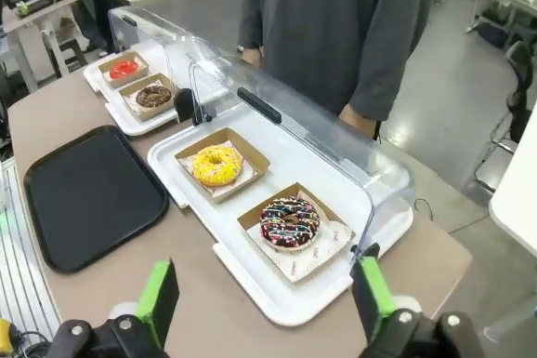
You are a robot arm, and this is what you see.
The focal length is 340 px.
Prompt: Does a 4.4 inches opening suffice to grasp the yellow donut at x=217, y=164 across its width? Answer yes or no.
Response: yes

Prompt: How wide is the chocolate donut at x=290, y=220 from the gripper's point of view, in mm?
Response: 89 millimetres

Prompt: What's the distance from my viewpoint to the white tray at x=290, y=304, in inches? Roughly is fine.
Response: 17 inches

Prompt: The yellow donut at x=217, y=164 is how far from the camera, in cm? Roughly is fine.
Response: 63 centimetres

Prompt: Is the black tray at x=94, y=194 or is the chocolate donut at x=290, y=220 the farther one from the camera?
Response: the black tray

